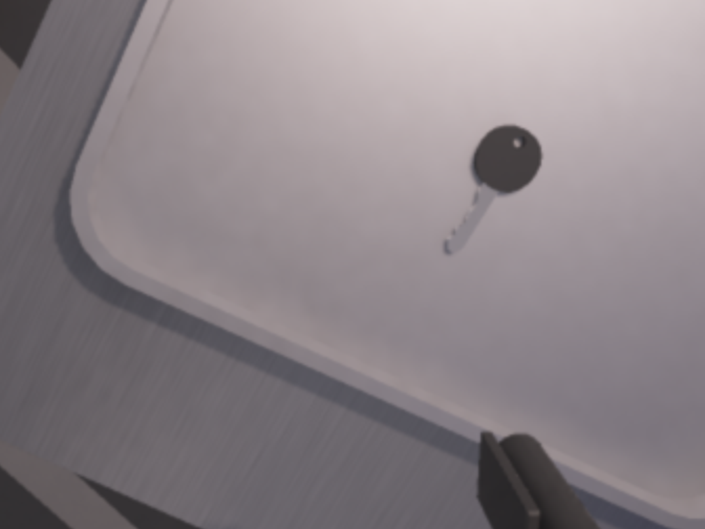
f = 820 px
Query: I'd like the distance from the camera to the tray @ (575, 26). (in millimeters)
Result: 288 millimeters
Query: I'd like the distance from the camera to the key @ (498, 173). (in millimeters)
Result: 293 millimeters
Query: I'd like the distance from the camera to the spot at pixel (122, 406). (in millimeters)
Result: 299 millimeters
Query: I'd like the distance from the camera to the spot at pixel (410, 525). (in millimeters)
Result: 328 millimeters
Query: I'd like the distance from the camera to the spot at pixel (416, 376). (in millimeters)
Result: 310 millimeters
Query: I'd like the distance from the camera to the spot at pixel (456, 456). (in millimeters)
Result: 323 millimeters
